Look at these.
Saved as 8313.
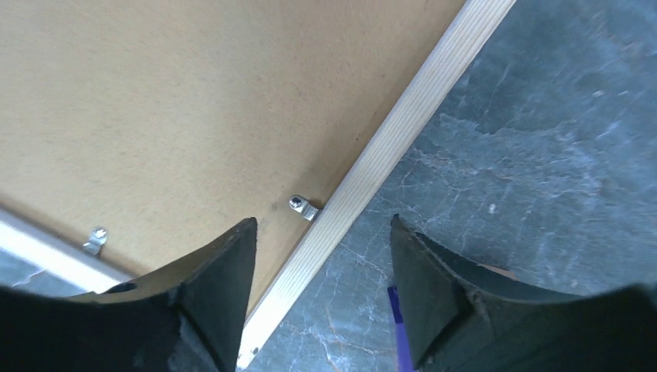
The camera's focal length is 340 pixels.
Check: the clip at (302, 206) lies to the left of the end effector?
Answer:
Yes.
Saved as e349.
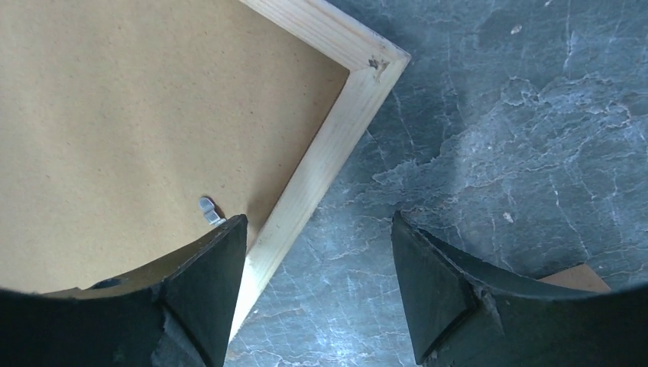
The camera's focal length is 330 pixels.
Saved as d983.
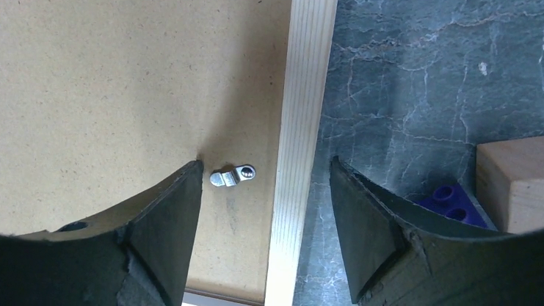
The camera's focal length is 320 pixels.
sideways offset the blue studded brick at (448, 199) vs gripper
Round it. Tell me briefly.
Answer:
Probably 3 inches to the right.
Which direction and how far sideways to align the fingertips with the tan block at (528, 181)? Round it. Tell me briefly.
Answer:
Probably 4 inches to the right.
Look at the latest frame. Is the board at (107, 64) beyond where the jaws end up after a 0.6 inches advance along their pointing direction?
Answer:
Yes.
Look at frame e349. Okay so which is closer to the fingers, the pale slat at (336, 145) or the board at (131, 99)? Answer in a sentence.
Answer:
The pale slat — that one's closer.
